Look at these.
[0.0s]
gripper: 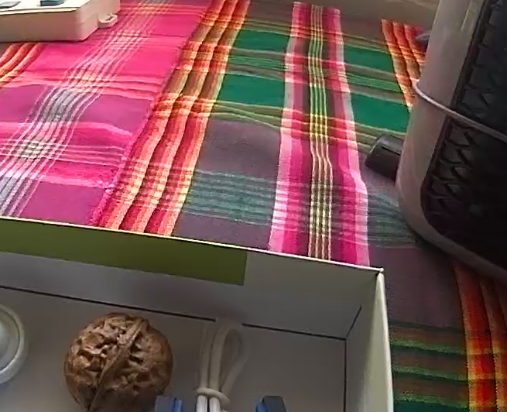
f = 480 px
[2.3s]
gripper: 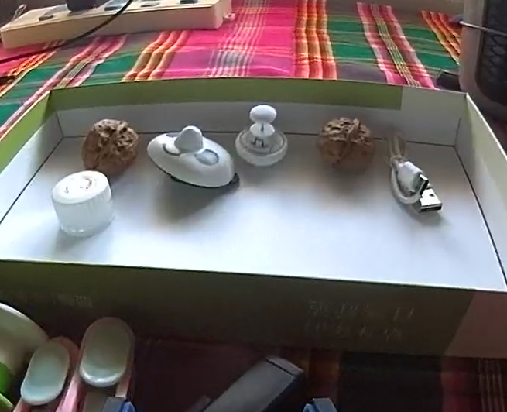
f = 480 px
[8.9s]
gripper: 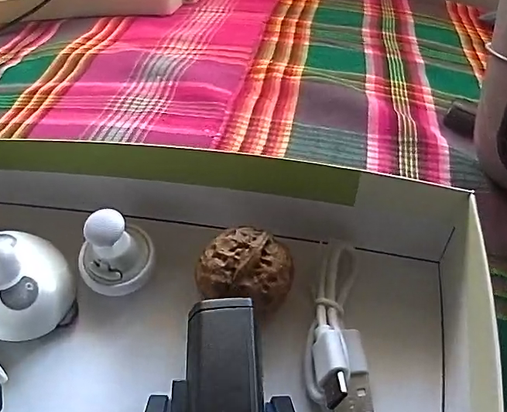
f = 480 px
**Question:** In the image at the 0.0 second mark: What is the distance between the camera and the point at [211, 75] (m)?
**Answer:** It's 0.278 m away.

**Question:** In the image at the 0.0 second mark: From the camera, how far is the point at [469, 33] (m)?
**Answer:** I'd say 0.131 m.

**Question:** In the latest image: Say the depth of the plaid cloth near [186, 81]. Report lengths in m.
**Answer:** That's 0.252 m.

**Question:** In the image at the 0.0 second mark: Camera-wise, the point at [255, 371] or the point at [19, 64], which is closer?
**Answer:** The point at [255, 371] is closer.

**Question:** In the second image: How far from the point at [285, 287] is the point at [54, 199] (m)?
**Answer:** About 0.117 m, straight-line.

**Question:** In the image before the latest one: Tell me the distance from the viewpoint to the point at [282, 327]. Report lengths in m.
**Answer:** Approximately 0.148 m.

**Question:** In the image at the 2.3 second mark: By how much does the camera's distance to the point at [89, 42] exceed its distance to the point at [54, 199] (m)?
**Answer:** Approximately 0.250 m.

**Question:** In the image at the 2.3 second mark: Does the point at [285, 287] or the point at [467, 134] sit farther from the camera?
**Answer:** I think the point at [467, 134].

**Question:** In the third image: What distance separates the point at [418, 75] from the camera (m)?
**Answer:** Its depth is about 0.275 m.

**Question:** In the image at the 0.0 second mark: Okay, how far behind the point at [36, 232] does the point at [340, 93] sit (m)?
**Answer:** My estimate is 0.149 m.

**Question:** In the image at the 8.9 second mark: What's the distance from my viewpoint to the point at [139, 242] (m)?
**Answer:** Roughly 0.151 m from the viewpoint.

